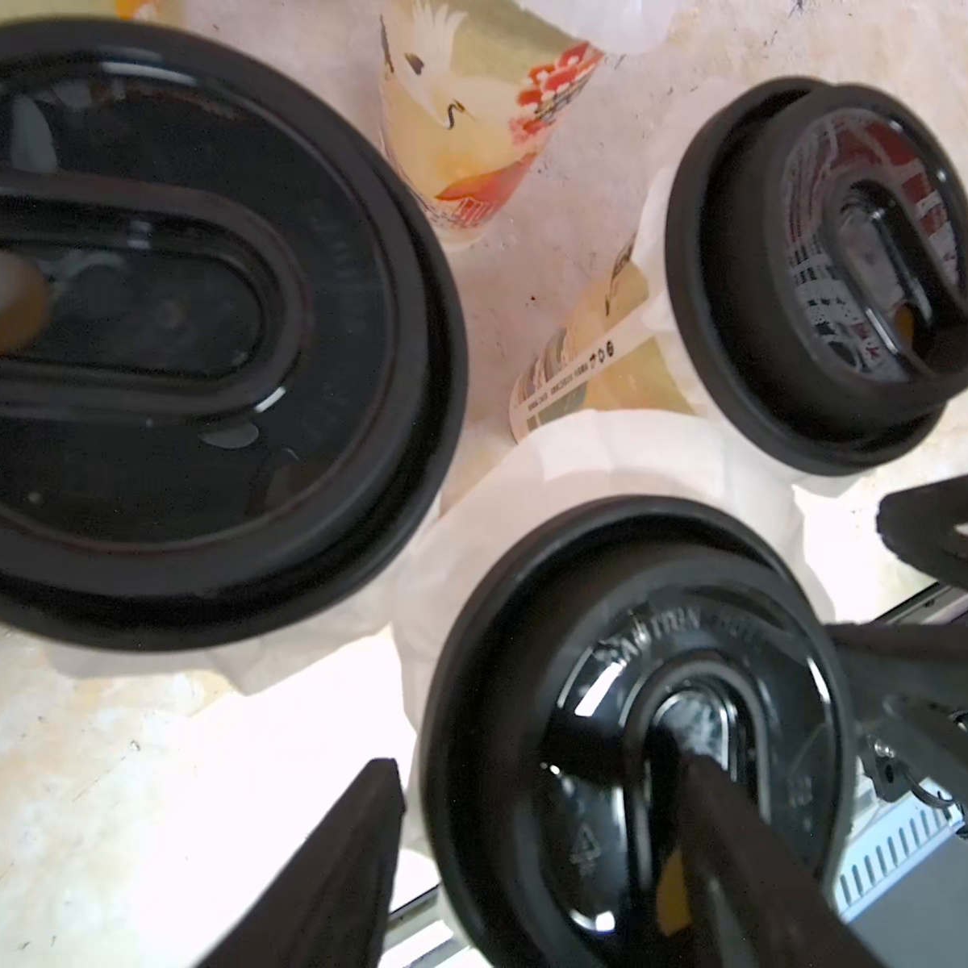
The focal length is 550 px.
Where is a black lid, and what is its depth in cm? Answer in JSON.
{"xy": [825, 260], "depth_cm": 11.6}
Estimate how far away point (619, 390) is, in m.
0.168
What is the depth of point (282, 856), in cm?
23.3
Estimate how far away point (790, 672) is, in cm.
10.1
